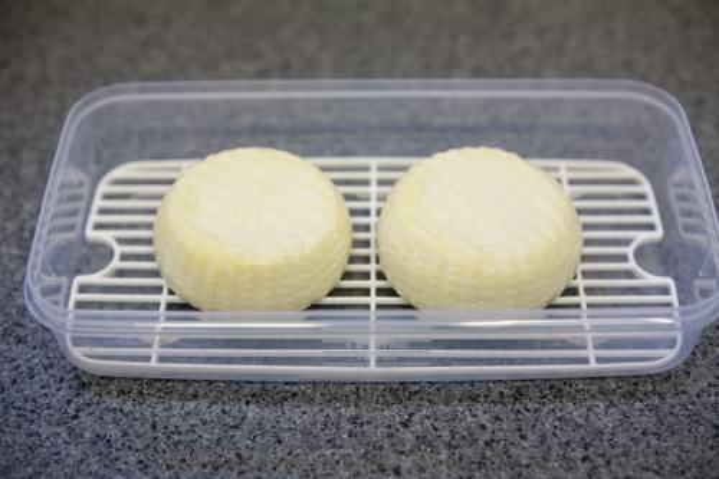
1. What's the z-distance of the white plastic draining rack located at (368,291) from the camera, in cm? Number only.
54.2
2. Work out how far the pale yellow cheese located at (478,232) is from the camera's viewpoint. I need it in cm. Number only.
51.1
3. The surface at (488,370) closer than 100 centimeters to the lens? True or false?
true
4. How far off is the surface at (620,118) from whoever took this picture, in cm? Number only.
58.8
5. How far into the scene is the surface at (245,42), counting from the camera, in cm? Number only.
65.6
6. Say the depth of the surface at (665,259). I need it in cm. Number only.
55.4
